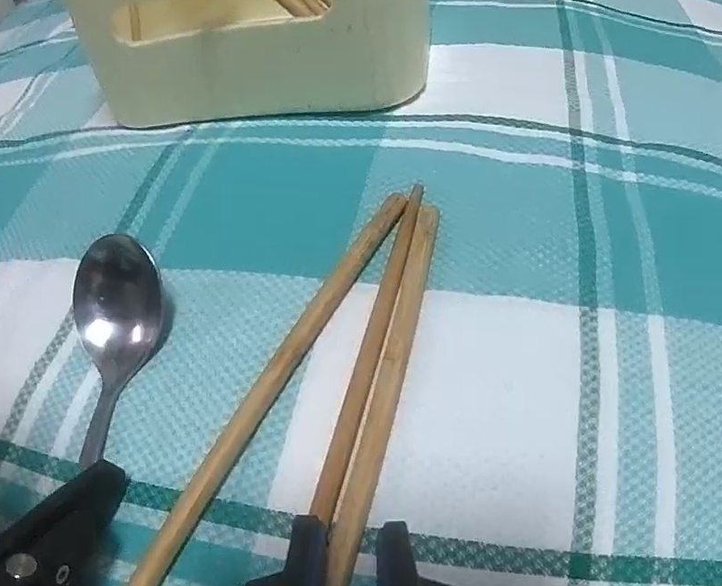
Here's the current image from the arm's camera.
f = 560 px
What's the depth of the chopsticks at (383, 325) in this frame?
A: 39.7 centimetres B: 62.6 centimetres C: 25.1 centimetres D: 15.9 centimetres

D

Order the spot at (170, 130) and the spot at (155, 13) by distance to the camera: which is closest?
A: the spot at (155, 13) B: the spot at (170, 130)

A

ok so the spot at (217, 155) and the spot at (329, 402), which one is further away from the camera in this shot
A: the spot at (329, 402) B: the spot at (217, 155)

B

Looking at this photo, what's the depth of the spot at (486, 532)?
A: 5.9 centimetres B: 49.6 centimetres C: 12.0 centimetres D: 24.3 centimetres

C

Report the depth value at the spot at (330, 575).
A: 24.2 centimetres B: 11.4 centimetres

B

